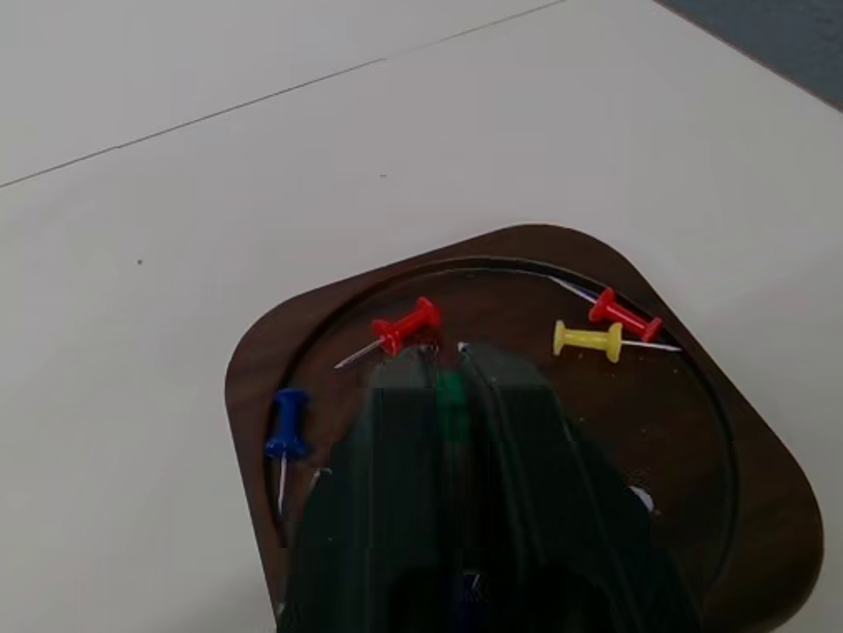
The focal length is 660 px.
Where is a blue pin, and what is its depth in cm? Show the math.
Position in the image: (285, 445)
Opposite edges: (286, 459), (288, 389)
Apparent size = sqrt((288 - 286)**2 + (459 - 389)**2) = 70 px
True size ~ 1.9 cm
Depth = focal length * true size / apparent size = 660 * 1.9 / 70 = 17.9 cm
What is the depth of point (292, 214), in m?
0.235
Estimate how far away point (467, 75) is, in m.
0.290
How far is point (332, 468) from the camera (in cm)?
7.3
